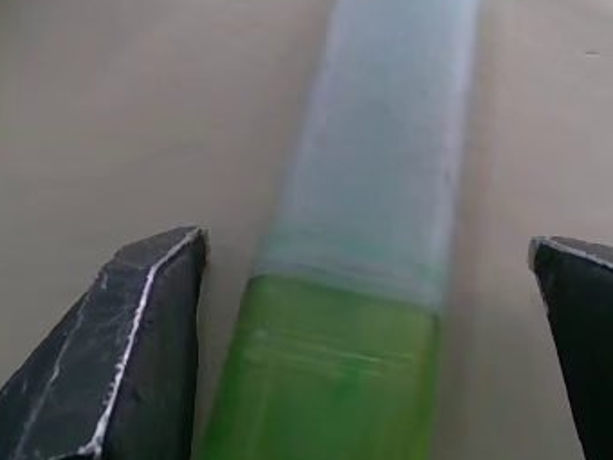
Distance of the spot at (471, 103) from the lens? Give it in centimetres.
12.3 centimetres
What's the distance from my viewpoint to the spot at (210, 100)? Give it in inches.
4.7 inches
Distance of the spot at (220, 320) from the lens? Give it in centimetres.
10.3 centimetres
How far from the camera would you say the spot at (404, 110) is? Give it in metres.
0.105 metres
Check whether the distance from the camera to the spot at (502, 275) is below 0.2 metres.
Yes
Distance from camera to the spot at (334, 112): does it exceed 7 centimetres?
Yes
